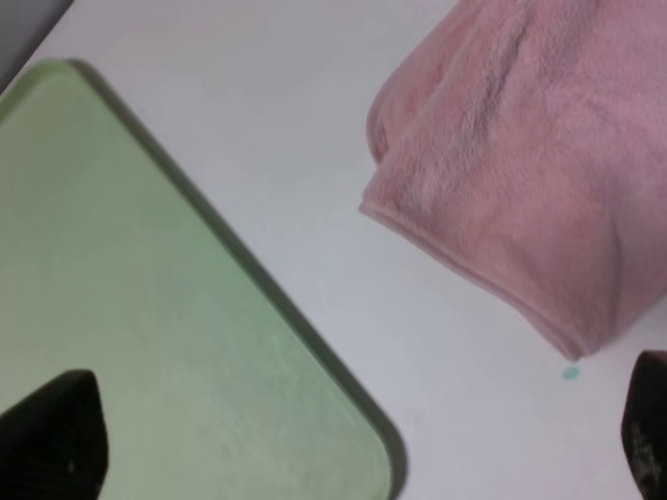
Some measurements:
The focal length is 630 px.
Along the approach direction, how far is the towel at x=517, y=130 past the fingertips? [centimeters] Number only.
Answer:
22.4
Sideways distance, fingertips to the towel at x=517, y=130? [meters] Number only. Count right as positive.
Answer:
0.090
